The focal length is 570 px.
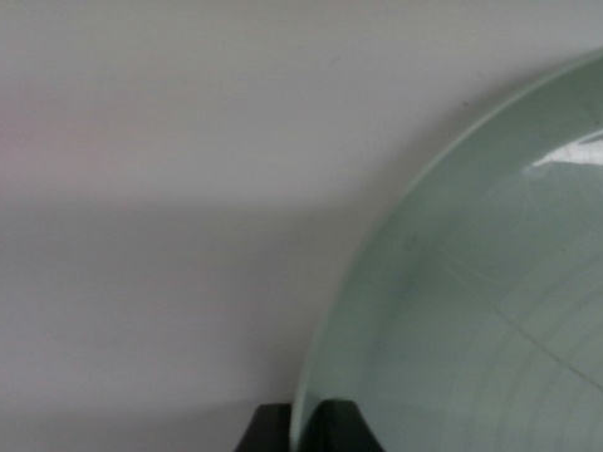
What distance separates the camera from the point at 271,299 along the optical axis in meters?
0.118

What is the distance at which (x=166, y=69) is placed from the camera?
0.111 meters

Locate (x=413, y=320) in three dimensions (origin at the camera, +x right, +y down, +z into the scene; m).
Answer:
(0.023, 0.019, 0.115)

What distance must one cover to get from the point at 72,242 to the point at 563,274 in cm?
10.0

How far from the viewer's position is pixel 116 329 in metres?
0.120

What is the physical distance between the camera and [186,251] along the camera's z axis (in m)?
0.117

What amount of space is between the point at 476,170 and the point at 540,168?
0.042 ft

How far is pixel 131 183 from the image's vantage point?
0.115 metres

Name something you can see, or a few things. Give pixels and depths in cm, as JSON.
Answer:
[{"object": "bowl", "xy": [529, 289], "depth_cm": 11.4}]

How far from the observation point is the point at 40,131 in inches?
4.51

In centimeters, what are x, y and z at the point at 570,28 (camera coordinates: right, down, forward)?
(5.2, -3.8, 10.7)

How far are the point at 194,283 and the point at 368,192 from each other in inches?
1.58

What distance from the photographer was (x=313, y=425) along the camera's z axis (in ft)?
0.336

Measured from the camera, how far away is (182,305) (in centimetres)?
11.9

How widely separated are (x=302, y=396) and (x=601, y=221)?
7.1cm
